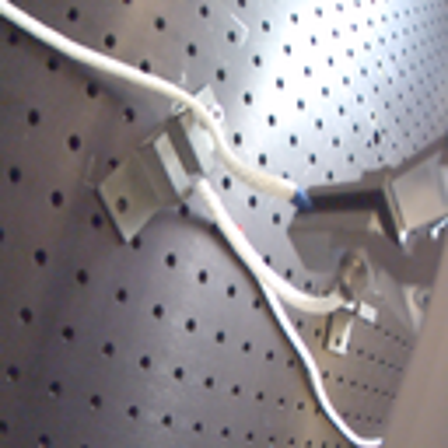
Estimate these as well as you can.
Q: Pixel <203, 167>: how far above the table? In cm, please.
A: approximately 2.7 cm
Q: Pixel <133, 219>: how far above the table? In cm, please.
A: approximately 0.0 cm
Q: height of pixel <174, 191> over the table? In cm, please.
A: approximately 2.6 cm
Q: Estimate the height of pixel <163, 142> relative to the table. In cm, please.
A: approximately 3.0 cm
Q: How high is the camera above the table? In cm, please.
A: approximately 19.8 cm
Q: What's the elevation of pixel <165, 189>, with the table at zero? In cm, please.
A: approximately 1.9 cm
